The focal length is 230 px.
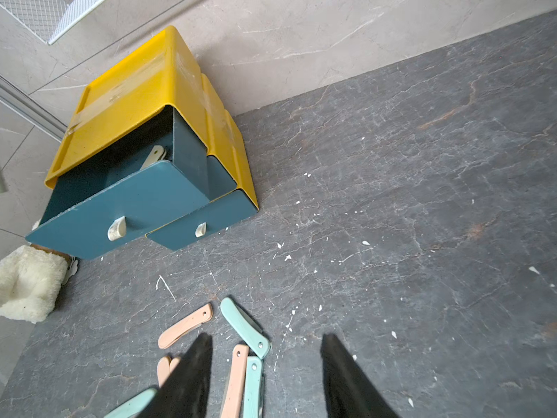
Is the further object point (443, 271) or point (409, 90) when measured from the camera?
point (409, 90)

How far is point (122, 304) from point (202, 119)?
0.365m

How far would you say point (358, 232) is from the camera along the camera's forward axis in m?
0.338

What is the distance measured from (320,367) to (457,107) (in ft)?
1.323

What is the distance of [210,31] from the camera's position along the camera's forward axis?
1.440 feet

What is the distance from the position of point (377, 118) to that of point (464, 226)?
0.214 metres

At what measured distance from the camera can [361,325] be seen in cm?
28.5

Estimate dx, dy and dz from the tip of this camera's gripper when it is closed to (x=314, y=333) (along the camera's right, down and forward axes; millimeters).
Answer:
(48, 96, 204)

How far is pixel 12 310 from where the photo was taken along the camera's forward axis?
442mm

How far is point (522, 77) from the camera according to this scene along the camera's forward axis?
1.177 ft

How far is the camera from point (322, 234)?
35.6 cm

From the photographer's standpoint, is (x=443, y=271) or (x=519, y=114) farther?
(x=519, y=114)

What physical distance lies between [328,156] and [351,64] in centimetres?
19.6

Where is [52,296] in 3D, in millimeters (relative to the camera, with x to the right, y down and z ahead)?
(-473, 171, 469)

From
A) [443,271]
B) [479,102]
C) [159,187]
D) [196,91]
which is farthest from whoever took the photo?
[479,102]

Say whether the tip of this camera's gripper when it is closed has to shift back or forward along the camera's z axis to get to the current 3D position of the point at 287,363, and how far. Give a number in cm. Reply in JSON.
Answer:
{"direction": "forward", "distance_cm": 19.9}

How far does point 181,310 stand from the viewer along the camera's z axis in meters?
0.382

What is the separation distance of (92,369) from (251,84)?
59.4 cm

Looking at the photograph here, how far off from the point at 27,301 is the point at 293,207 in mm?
552

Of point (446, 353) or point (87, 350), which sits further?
point (87, 350)

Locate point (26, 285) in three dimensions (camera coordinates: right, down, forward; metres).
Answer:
(-0.511, 0.145, 0.453)

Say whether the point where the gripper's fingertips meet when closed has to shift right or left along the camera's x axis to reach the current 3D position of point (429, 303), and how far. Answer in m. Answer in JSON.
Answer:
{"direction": "right", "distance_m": 0.174}

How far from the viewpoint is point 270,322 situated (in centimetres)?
32.3

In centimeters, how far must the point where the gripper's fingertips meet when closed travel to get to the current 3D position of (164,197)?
19.0

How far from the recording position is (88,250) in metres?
0.265

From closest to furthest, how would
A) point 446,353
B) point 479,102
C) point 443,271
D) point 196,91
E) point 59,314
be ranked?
point 446,353 < point 443,271 < point 196,91 < point 479,102 < point 59,314

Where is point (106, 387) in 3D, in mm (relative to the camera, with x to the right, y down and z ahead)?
(-279, 269, 365)
